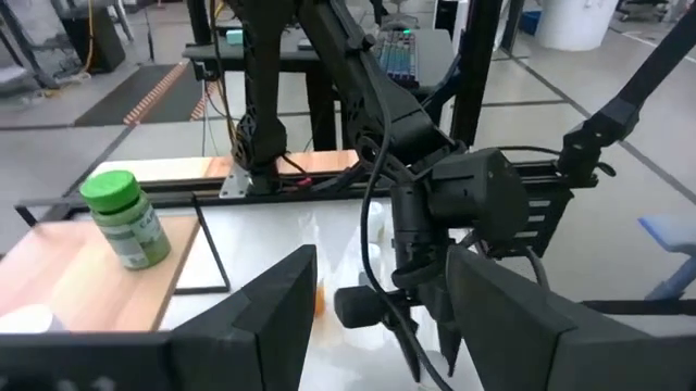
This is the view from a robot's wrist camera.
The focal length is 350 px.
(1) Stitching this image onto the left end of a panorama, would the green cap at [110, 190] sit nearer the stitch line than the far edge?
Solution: no
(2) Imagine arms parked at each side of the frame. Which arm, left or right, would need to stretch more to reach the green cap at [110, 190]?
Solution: right
